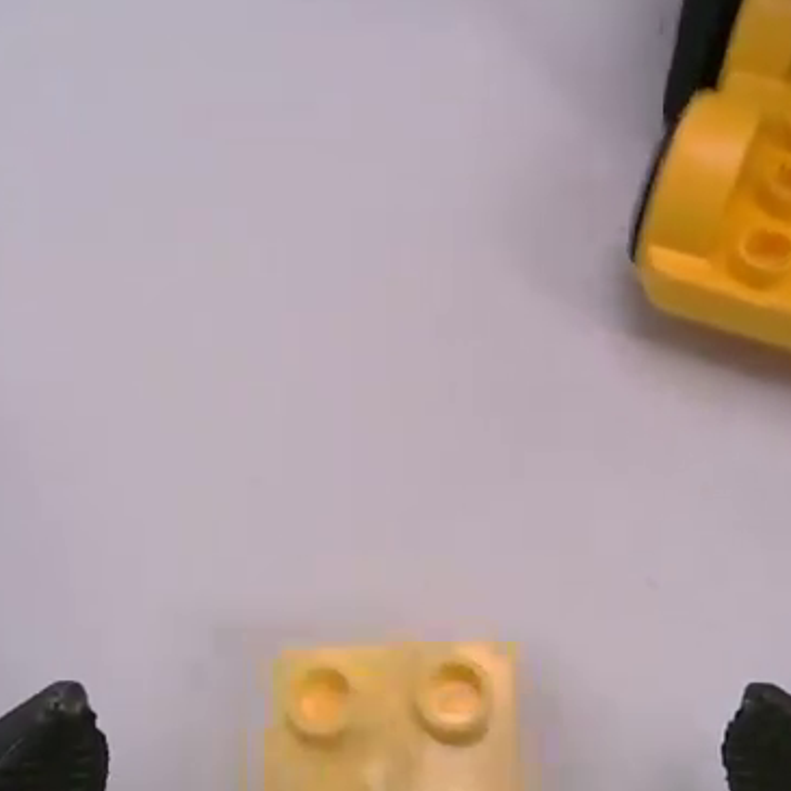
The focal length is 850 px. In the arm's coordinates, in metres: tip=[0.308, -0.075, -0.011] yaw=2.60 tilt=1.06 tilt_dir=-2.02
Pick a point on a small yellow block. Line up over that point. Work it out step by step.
Small yellow block: pixel (397, 789)
Going straight down, the gripper lands at: (408, 731)
Gap right in the picture ≈ 0.000 m
Gap up in the picture ≈ -0.007 m
Picture right, in the arm's axes = (cos(yaw), sin(yaw)) = (cos(2.60), sin(2.60)) = (-0.857, 0.516)
Picture up, in the arm's axes = (-sin(yaw), cos(yaw)) = (-0.516, -0.857)
Move = gap right · picture right + gap up · picture up = 0.000 · (-0.857, 0.516) + (-0.007) · (-0.516, -0.857) = (0.004, 0.006) m
New position = tip + move = (0.308, -0.075) + (0.004, 0.006) = (0.312, -0.069) m
Length of the move = √(0.004² + 0.006²) = 0.007 m
Lined up before moving (within 0.02 m)? 0.007 < 0.02, so yes
